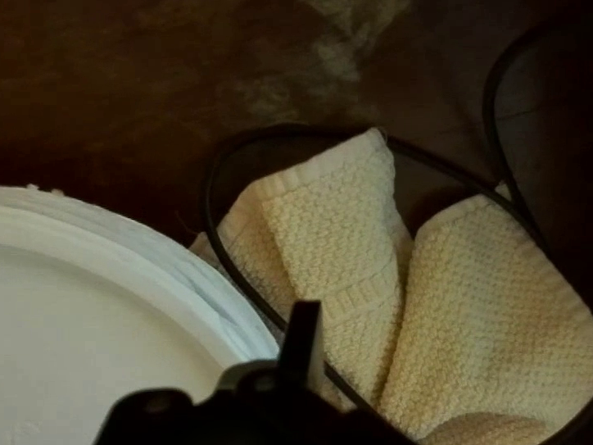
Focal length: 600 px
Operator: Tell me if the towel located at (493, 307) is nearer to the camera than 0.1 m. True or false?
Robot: False
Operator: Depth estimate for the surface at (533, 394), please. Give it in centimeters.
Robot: 26.2
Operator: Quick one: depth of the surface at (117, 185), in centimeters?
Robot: 28.3
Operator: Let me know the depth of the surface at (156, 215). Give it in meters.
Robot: 0.289
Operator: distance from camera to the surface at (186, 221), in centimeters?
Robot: 29.1
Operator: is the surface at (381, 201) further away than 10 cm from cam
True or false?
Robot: True
